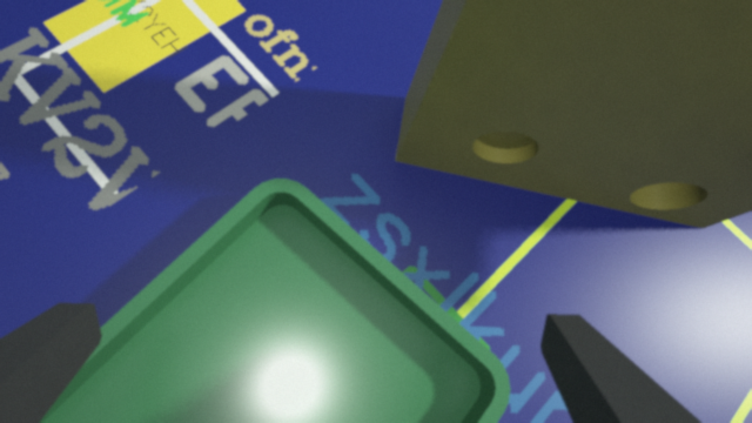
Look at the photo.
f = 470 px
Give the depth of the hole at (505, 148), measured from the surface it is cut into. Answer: 0.6cm
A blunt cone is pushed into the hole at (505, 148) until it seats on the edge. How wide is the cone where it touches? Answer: 2.1cm
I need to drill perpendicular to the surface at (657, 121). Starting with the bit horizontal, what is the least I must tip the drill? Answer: 0°
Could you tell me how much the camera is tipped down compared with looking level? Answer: 69°
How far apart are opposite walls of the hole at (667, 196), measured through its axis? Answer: 2.3cm
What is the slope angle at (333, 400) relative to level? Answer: 0°
